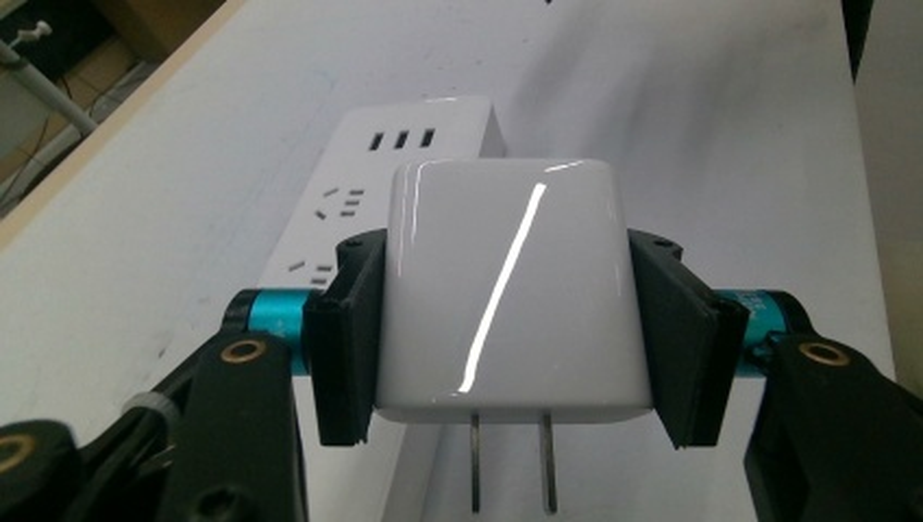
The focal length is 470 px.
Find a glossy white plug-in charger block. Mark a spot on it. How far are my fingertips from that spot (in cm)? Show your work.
Where the fingertips would meet: at (503, 269), depth ≈ 11.2 cm
Glossy white plug-in charger block: at (510, 329), depth ≈ 7.4 cm
Forward = object depth - fingertip depth = 7.4 - 11.2 = -3.8 cm
Right of the fingertips ≈ -0.2 cm
Down from the fingertips ≈ 0.9 cm
Straight-line distance = √(forward² + right² + down²) = √((-3.8)² + (-0.2)² + 0.9²) = 3.9 cm
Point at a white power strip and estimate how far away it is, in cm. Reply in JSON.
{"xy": [366, 479], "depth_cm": 14.2}
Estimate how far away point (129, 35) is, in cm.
218.1
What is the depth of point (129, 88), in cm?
215.3
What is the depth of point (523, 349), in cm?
7.3
